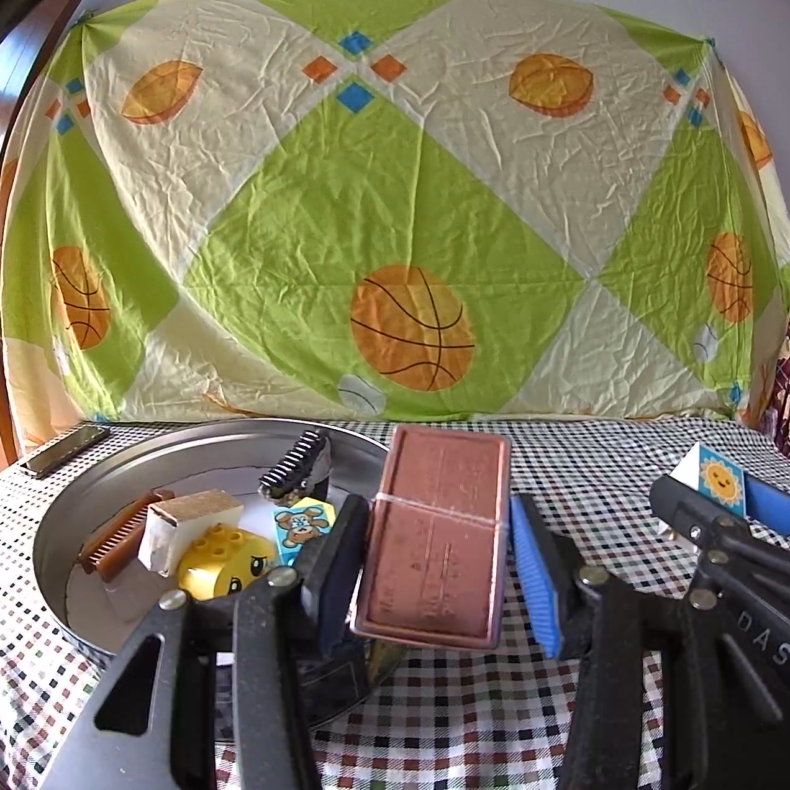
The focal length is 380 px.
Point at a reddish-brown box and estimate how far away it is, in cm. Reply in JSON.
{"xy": [433, 572], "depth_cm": 10.4}
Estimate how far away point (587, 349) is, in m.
0.507
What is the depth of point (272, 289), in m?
0.421
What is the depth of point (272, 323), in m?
0.441
